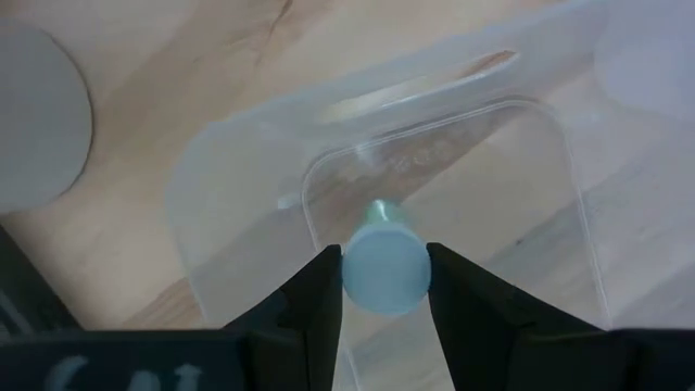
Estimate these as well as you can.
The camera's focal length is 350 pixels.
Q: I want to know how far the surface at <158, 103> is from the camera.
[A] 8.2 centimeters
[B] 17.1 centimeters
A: B
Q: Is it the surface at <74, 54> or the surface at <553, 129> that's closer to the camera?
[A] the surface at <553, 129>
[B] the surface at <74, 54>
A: A
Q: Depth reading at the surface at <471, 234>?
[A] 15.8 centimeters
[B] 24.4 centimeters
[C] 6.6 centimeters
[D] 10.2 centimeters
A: A
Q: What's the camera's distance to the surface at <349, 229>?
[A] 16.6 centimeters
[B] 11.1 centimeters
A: A
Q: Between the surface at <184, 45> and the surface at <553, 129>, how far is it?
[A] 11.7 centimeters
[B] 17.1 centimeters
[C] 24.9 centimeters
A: B
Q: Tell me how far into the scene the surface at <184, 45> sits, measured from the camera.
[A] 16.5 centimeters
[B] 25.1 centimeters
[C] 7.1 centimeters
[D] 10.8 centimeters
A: A
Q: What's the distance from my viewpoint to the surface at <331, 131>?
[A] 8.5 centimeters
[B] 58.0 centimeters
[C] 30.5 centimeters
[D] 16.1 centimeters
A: D
